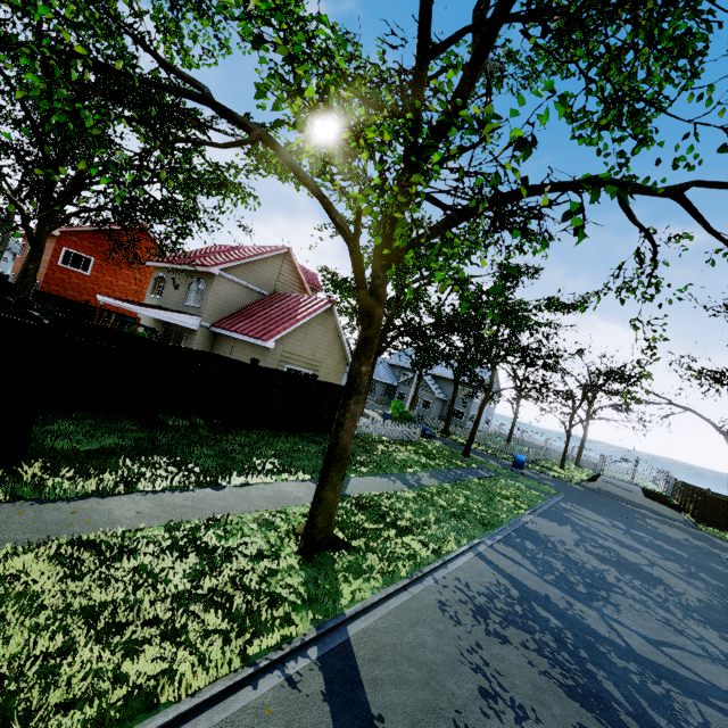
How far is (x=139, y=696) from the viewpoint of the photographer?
312 cm

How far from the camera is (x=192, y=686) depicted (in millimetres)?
3408

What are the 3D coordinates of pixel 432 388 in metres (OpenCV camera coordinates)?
(9.06, 3.22, 47.94)

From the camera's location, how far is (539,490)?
20.1 metres

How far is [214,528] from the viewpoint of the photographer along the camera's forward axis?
613 centimetres

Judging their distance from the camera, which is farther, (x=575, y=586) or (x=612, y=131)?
(x=575, y=586)

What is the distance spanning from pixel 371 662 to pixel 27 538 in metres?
4.48

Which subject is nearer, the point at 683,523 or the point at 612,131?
the point at 612,131

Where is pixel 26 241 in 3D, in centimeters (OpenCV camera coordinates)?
(-3075, -1115, 3319)

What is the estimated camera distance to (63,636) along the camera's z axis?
344 centimetres

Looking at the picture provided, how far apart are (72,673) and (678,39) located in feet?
29.6

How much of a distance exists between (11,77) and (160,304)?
12.4m

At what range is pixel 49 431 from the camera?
24.3 feet

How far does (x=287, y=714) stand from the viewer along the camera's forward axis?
3.46m

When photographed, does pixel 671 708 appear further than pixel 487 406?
No

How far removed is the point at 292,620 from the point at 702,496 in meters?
34.8

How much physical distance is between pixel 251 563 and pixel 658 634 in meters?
8.22

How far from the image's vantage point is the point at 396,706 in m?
3.89

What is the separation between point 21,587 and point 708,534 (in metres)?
32.9

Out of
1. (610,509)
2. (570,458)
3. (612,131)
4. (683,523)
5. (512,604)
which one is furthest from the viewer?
(570,458)

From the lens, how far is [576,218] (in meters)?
2.18

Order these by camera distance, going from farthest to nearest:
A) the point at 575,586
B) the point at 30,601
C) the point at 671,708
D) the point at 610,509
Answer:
the point at 610,509
the point at 575,586
the point at 671,708
the point at 30,601

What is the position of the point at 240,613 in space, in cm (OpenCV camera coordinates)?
(-149, 302, 441)
